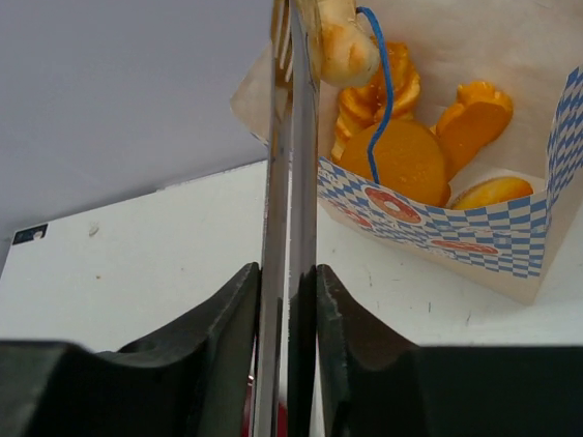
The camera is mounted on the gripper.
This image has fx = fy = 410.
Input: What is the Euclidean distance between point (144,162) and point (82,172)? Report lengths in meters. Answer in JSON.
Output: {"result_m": 0.124}
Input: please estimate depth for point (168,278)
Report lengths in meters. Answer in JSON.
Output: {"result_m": 0.685}
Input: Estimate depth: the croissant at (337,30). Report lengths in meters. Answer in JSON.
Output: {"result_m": 0.183}
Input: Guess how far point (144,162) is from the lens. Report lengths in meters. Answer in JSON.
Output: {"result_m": 0.725}
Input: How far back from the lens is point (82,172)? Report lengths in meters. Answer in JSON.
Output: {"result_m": 0.748}
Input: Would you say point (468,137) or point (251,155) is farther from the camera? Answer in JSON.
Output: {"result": "point (251,155)"}
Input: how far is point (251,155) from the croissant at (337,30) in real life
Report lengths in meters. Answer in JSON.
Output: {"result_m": 0.537}
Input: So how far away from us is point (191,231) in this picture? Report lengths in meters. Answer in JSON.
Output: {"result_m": 0.706}
